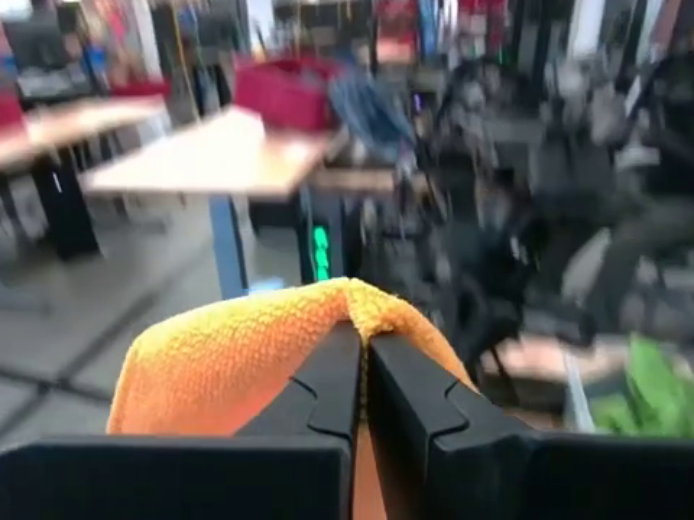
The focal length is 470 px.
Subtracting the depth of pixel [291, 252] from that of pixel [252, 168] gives -4.7 feet.
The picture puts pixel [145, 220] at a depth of 12.8 feet.
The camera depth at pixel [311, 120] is 6.5 feet.
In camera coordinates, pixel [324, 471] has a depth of 0.1 feet.
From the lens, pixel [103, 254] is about 10.8 feet away.
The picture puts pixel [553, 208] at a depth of 1.3 feet.
